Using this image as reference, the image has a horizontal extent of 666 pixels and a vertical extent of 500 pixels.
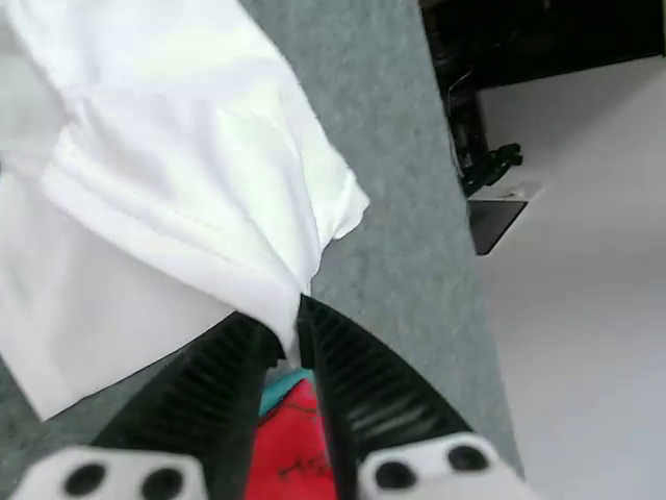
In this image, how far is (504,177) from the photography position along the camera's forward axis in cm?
128.0

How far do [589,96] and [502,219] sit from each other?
1.511 ft

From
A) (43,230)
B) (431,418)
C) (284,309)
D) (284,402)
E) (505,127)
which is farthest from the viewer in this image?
(505,127)

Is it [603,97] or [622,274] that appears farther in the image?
[603,97]

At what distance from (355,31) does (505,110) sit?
1.256 metres

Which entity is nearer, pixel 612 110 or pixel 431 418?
pixel 431 418

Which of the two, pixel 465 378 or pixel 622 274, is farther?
pixel 622 274

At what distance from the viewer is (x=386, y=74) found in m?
0.371

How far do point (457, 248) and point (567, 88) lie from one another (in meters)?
1.159

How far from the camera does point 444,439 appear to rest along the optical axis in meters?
0.081

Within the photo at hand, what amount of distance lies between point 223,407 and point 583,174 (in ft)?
3.816

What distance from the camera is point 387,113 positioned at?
0.374m

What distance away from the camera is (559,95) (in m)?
1.364

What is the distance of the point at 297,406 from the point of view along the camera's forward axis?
0.286m

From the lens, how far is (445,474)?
73 mm

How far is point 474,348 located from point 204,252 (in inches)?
15.76

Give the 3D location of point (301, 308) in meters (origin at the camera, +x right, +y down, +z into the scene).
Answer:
(-0.007, 0.018, 0.131)

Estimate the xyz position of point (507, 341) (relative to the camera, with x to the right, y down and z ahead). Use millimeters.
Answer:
(315, 169, 829)

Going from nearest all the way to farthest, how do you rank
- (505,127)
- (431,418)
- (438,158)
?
(431,418)
(438,158)
(505,127)

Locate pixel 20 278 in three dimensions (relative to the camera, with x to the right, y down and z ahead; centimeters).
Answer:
(-13.6, 1.5, 20.9)

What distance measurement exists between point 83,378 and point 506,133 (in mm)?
1397

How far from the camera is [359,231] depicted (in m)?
0.360

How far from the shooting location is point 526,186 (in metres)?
1.177
